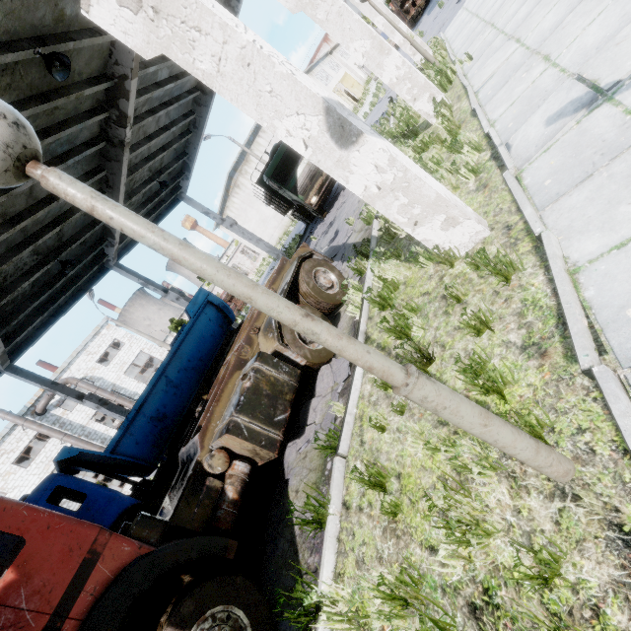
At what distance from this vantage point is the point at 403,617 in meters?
2.35

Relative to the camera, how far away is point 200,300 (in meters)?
10.8

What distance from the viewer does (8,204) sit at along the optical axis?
8.54 m

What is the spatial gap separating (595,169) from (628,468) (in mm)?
2702

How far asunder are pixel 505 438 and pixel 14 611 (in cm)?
408

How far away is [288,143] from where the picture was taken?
11.8 ft

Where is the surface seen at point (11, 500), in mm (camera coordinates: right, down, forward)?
(-2855, 1735, 2961)

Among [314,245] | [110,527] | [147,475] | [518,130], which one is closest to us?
[518,130]

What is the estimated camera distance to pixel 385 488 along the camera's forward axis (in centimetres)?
321

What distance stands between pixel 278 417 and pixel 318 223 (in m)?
15.0

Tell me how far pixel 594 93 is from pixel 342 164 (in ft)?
9.17

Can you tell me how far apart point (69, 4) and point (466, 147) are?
889 centimetres

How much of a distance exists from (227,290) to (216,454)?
3.82 metres

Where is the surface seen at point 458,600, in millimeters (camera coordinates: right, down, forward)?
(973, 1937, 2141)

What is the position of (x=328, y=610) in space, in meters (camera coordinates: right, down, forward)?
(0.12, 2.56, 2.73)

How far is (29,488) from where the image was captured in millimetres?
22562

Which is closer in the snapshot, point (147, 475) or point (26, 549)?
point (26, 549)

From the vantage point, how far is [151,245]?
129 centimetres

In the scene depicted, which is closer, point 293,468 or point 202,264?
point 202,264

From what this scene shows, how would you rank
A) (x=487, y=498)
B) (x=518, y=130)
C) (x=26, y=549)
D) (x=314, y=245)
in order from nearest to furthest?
1. (x=487, y=498)
2. (x=26, y=549)
3. (x=518, y=130)
4. (x=314, y=245)

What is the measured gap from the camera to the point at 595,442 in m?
1.93

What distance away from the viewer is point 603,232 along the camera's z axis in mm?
2580

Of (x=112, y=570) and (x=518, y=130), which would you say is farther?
(x=518, y=130)
